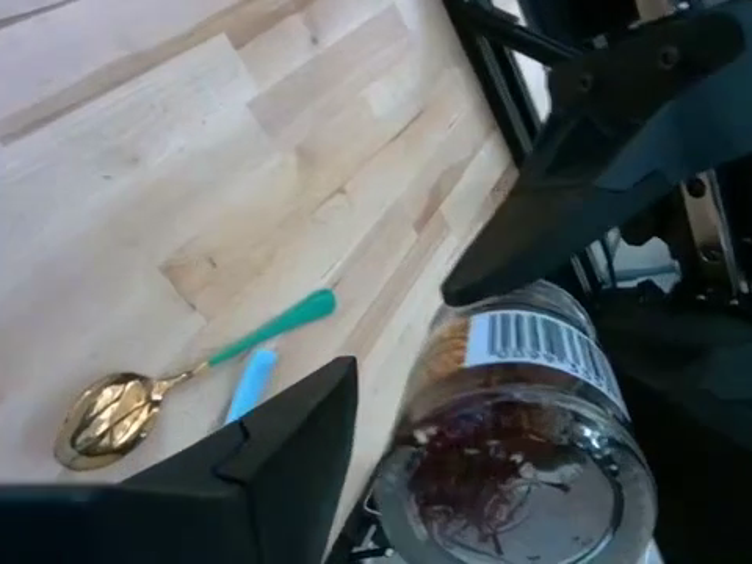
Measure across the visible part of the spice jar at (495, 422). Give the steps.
Physical size: about 3.5 cm
Endpoints: (397, 422), (630, 422)
Size in the image = 630 - 397 = 233 px
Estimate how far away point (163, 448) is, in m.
0.29
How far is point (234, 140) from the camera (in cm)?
33.7
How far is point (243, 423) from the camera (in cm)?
7.4
